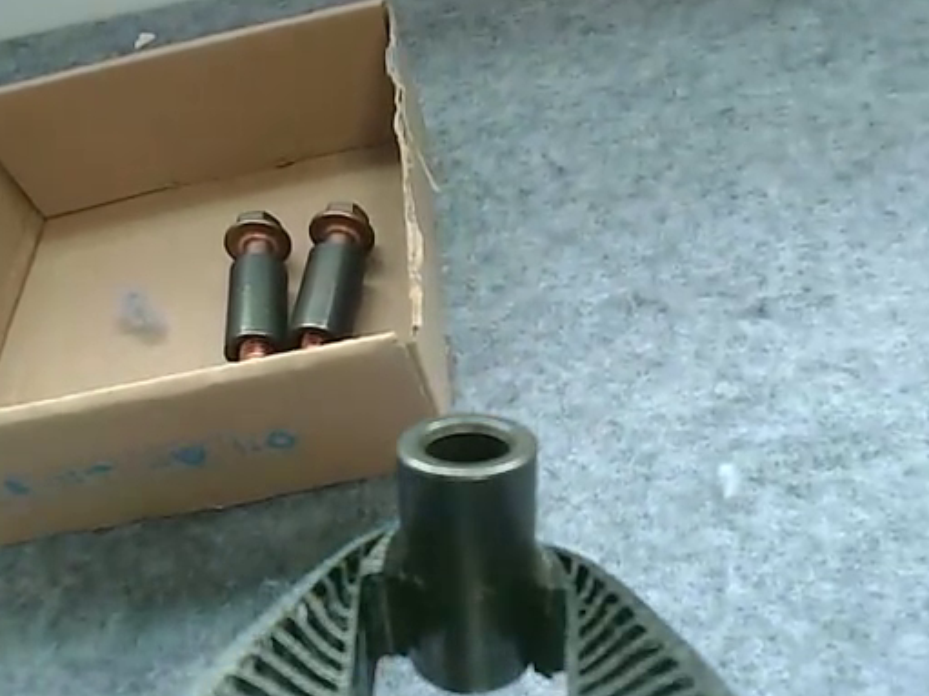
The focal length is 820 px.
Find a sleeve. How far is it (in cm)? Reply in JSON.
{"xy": [468, 487], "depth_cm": 9.8}
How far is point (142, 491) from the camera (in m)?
0.211
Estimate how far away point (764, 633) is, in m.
0.180
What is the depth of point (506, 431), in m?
0.109
